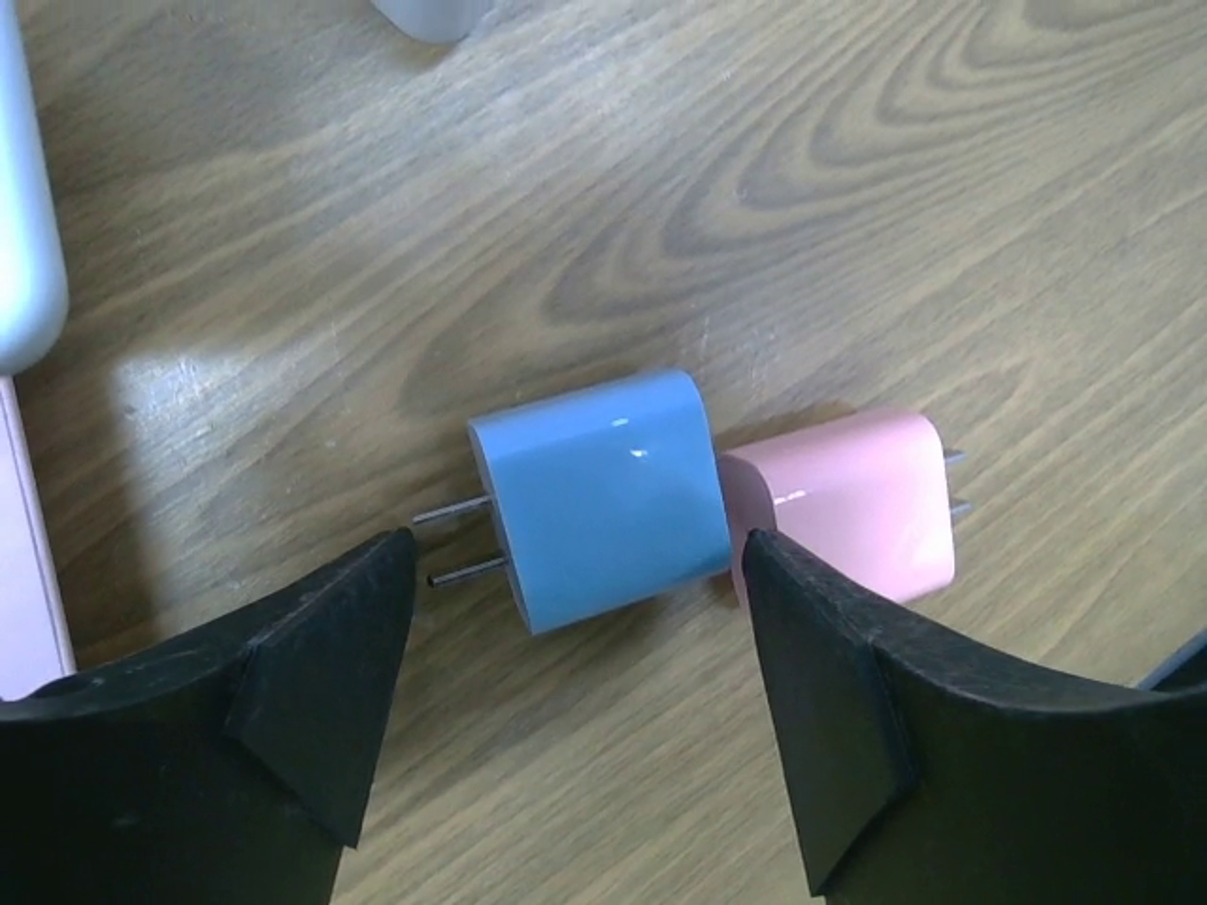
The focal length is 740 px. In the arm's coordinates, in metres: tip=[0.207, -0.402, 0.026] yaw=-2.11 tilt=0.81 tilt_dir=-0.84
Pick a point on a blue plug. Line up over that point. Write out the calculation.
Blue plug: at (604, 494)
Going straight down, the gripper lands at: (579, 543)
Gap right in the picture ≈ 0.001 m
Gap up in the picture ≈ 0.012 m
Picture right, in the arm's axes = (cos(yaw), sin(yaw)) = (cos(-2.11), sin(-2.11)) = (-0.513, -0.858)
Picture up, in the arm's axes = (-sin(yaw), cos(yaw)) = (0.858, -0.513)
Move = gap right × picture right + gap up × picture up = 0.001 × (-0.513, -0.858) + 0.012 × (0.858, -0.513) = (0.010, -0.007) m
Goal = tip + move = (0.207, -0.402) + (0.010, -0.007) = (0.217, -0.409) m
Distance to move = √(0.010² + (-0.007)²) = 0.012 m
Lined up before moving (within 0.02 m)? 0.012 < 0.02, so yes
